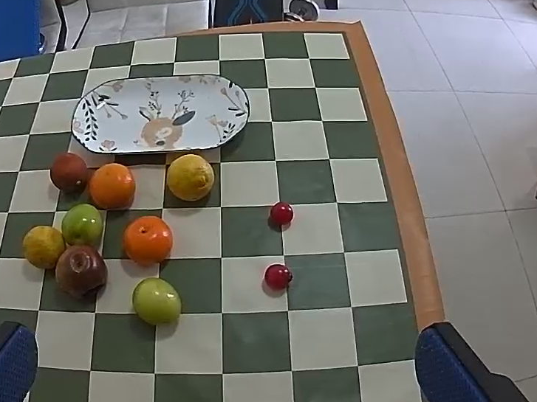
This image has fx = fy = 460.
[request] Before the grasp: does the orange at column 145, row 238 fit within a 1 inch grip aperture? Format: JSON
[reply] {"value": false}
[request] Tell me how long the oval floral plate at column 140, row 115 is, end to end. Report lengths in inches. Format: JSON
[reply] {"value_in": 11.1}
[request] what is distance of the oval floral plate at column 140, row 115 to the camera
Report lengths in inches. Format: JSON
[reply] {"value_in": 28.1}
